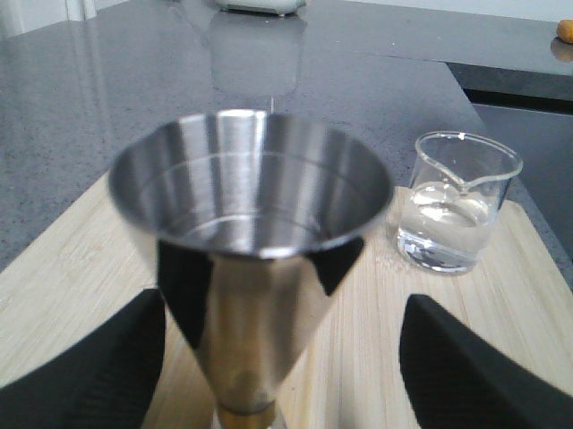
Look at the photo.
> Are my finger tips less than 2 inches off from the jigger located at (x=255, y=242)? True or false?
True.
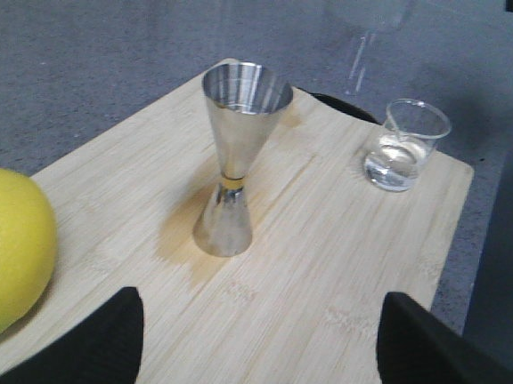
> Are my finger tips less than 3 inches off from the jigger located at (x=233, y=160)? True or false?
False.
